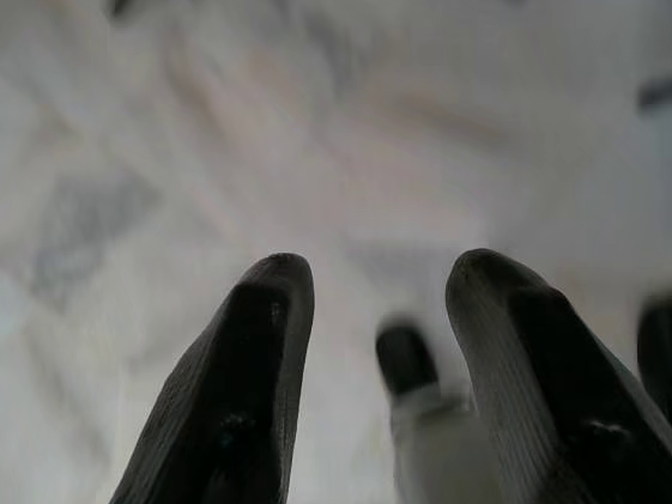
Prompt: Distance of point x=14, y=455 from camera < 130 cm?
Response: Yes.

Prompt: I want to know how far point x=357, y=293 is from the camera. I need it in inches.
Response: That's 26.5 in.

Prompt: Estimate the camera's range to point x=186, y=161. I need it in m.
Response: 0.766 m or so.

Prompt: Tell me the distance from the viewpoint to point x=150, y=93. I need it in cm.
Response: Roughly 78.7 cm.

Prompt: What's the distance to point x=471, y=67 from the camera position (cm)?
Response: Roughly 74.6 cm from the viewpoint.

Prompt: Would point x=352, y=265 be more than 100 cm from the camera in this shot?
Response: No.

